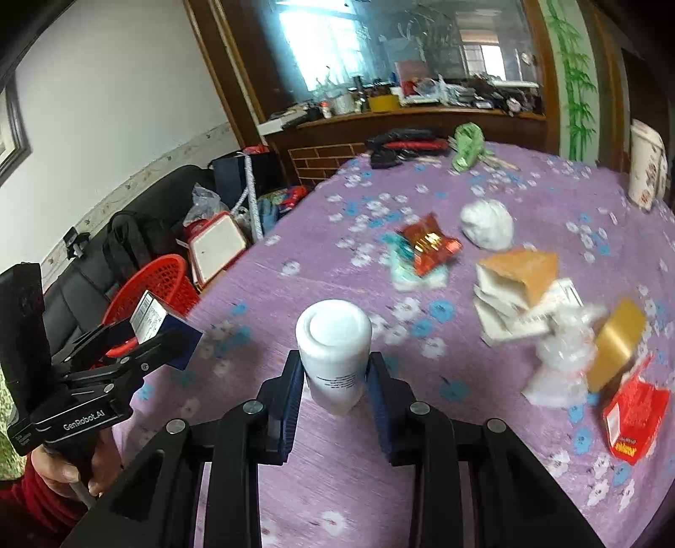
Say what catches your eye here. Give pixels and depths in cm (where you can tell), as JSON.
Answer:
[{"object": "red snack wrapper", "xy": [428, 245], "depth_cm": 23.3}, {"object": "white wad", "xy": [487, 224], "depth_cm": 23.6}, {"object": "paper cup", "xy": [646, 165]}, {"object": "basket", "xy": [156, 278], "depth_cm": 41.3}, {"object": "box", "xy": [156, 325], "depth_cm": 14.4}, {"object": "orange carton", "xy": [521, 270], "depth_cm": 15.8}]

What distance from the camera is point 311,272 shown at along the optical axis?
312 millimetres

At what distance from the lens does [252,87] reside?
927 mm

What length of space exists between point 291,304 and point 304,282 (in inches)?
1.33

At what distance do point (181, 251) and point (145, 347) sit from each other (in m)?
0.938

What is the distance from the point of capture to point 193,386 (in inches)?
9.14

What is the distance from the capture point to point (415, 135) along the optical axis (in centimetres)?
49.3

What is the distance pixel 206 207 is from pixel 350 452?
1.156 m

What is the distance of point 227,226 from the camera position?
0.912 metres

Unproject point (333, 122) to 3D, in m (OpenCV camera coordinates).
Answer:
(0.005, -0.646, 0.842)

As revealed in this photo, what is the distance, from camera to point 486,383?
0.528ft

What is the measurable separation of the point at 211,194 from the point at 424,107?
37.21 inches

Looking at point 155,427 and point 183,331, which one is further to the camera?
point 155,427

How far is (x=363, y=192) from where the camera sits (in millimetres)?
437

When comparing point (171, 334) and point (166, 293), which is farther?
point (166, 293)

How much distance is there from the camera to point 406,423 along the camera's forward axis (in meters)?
0.074

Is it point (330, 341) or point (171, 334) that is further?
point (171, 334)

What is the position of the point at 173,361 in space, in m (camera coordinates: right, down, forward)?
(-0.110, 0.049, 0.149)
